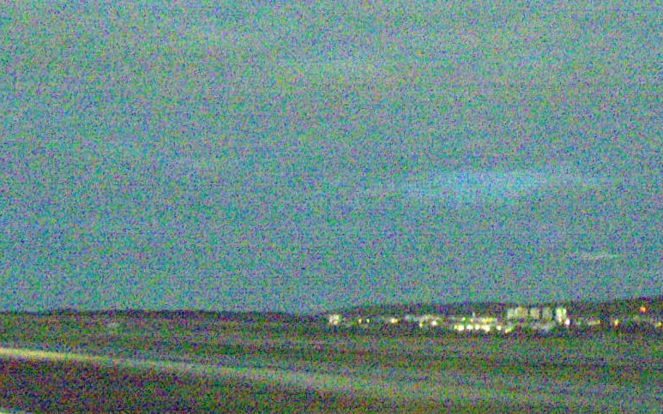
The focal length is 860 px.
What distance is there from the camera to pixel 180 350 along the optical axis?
42.9 m

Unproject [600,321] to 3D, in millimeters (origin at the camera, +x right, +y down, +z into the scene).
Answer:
(8944, 3626, 27308)

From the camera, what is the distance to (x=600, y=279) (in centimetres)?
2747

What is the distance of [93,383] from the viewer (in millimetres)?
10129

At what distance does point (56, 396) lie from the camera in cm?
812

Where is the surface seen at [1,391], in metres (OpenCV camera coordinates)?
(-3.08, 1.73, 8.70)

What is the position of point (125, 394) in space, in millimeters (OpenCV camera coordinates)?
(-1919, 1755, 8515)

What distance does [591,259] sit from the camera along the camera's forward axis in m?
28.1

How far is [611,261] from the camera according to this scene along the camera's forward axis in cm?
2731

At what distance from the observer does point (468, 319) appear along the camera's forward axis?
4.34 m

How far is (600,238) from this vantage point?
27656 millimetres

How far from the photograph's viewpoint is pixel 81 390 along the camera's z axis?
9131 mm
